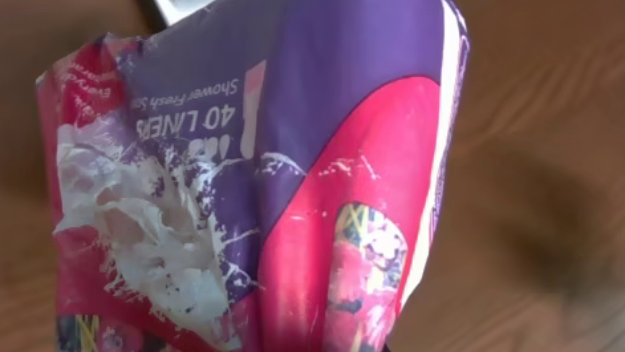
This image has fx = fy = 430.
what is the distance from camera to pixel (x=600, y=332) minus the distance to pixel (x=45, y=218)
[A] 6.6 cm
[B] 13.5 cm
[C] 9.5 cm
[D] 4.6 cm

[B]

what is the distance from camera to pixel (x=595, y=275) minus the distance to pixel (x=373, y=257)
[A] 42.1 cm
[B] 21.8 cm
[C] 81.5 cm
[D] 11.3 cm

[A]

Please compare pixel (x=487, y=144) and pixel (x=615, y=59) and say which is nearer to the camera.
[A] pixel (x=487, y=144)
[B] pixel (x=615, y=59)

[A]

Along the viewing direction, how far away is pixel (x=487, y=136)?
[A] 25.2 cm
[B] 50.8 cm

[B]

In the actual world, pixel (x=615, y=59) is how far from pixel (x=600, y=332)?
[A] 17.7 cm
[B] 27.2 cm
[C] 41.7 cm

[C]

